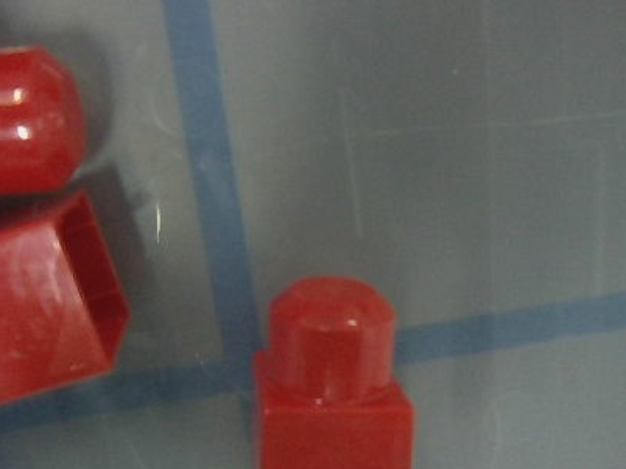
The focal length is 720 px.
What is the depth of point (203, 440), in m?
0.18
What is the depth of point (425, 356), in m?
0.18
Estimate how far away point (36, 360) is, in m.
0.13
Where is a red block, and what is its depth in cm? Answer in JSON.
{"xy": [335, 415], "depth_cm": 14.1}
